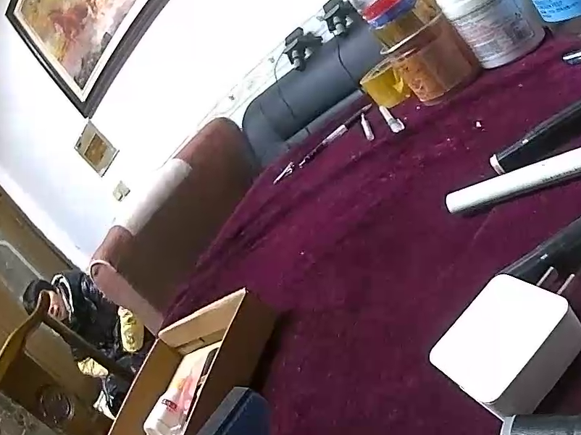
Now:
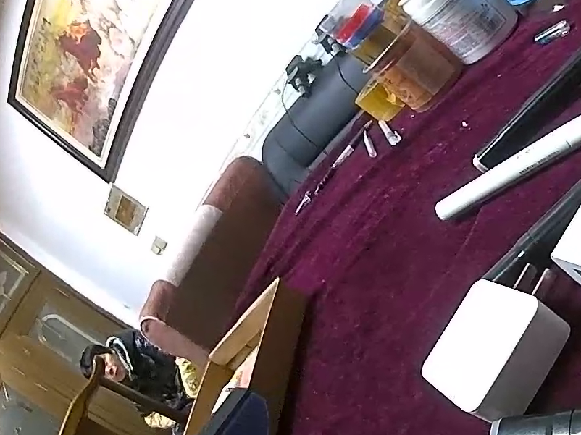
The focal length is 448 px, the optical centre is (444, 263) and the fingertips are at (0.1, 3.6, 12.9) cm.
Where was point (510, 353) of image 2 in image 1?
[535, 350]
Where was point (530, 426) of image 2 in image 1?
[549, 425]
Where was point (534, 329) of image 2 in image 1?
[560, 330]
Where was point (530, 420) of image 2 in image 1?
[549, 419]
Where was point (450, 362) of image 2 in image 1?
[462, 351]
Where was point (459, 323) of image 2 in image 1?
[475, 314]
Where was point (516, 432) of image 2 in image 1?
[533, 430]
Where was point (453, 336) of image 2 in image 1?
[467, 326]
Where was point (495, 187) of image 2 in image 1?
[515, 189]
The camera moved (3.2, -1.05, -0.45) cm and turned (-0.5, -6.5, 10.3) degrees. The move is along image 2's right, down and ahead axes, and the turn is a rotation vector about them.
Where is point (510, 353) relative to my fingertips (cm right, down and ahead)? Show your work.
In image 1: (535, 350)
Lens distortion: small
With the camera's turn undone = (535, 350) rotated by (0.5, 6.5, -10.3) degrees = (603, 326)
Disparity in x = 603 - 510 = 93 px
Pixels from centre = 603 - 444 = 159 px
Depth = (focal length * move right - pixels from centre * move ahead) / disparity = (448 * 3.2 - 159 * (-0.45)) / 93 = (1433.6 - (-71.55)) / 93 = 1505.15 / 93 = 16.2 cm
Right of the camera = (x - centre x) * depth / focal length = (510 - 444) * 16.2 / 448 = 2.4 cm
Down from the camera = (y - centre y) * depth / focal length = (353 - 263) * 16.2 / 448 = 3.3 cm
From the fingertips = (right, down, depth) - fingertips = (2.4, 3.3, 16.2) - (0.1, 3.6, 12.9) = (2.3, -0.3, 3.3) cm
Between the fingers? no
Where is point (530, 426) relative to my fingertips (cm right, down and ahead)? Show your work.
In image 1: (549, 425)
Lens distortion: noticeable, but triangulation still works here
With the camera's turn undone = (549, 425) rotated by (0.5, 6.5, -10.3) degrees = (632, 400)
Disparity in x = 632 - 530 = 102 px
Pixels from centre = 632 - 444 = 188 px
Depth = (focal length * move right - pixels from centre * move ahead) / disparity = (448 * 3.2 - 188 * (-0.45)) / 102 = (1433.6 - (-84.6)) / 102 = 1518.2 / 102 = 14.9 cm
Right of the camera ~ 3.0 cm
Down from the camera ~ 5.8 cm
From the fingertips = (right, down, depth) - fingertips = (3.0, 5.8, 14.9) - (0.1, 3.6, 12.9) = (2.9, 2.2, 2.0) cm
Between the fingers? no
